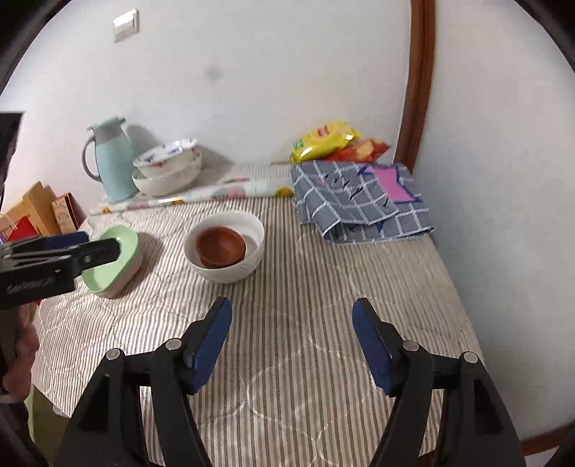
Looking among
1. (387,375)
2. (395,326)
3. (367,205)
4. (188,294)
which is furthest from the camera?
(367,205)

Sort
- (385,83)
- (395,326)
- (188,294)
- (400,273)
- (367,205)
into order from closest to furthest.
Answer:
(395,326) < (188,294) < (400,273) < (367,205) < (385,83)

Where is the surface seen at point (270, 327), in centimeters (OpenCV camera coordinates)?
(-2.8, 10.7, 27.3)

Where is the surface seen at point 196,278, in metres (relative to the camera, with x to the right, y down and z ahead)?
(-0.153, 0.053, 0.324)

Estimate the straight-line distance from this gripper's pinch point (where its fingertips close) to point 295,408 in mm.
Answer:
164

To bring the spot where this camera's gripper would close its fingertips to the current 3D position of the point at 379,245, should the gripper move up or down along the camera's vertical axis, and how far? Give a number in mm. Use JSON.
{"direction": "up", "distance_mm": 36}

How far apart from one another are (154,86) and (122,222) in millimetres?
377

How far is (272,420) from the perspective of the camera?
0.619 feet

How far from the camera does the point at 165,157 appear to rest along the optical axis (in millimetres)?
519

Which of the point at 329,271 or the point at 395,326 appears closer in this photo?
the point at 395,326

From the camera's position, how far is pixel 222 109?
488 millimetres

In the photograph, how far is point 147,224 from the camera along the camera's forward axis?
41.6 centimetres

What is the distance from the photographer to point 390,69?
0.421m

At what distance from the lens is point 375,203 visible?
1.323ft

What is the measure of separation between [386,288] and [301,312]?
136 millimetres

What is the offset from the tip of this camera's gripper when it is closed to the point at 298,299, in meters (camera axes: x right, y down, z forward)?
(0.007, 0.039, 0.175)

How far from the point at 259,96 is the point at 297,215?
0.343m

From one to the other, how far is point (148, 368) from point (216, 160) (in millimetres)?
630

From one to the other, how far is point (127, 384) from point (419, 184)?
72.0 cm

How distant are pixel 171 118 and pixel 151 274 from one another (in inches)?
17.35

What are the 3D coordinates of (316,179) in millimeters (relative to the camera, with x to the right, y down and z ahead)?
(45, -124, 407)

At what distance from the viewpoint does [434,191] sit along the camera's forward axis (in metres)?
0.501

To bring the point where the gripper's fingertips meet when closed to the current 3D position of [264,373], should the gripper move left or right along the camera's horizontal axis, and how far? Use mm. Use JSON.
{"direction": "left", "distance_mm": 34}

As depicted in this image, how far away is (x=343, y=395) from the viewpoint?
209 mm

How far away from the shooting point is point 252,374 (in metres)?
0.227

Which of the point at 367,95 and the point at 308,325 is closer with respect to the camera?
the point at 308,325

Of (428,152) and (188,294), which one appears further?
(428,152)
